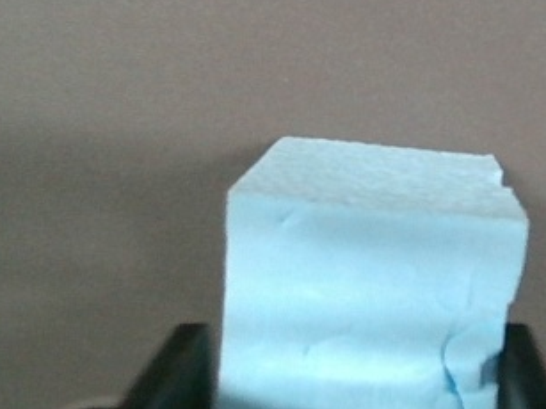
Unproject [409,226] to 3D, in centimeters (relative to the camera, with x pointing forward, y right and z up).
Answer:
(13.3, 2.7, -0.4)

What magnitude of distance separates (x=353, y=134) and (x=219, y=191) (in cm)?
4.0

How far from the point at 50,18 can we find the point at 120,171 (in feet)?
0.15

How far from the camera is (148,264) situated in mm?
204

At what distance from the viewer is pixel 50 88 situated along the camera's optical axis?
0.641 feet

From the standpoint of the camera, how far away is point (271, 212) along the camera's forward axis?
5.37 inches

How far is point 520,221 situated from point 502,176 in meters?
0.05

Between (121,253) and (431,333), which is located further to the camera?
(121,253)

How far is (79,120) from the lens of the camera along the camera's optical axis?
19.6 centimetres

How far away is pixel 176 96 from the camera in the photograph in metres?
0.19

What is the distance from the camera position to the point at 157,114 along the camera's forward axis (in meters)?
0.19

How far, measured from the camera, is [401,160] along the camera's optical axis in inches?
6.76

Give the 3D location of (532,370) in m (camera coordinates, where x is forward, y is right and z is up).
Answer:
(0.131, 0.050, -0.032)

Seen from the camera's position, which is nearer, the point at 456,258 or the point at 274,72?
the point at 456,258

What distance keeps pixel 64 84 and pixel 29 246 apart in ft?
0.16

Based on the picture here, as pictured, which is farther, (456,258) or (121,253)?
(121,253)

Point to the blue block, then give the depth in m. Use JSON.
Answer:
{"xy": [370, 313], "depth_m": 0.138}

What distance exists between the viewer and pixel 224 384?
0.15m
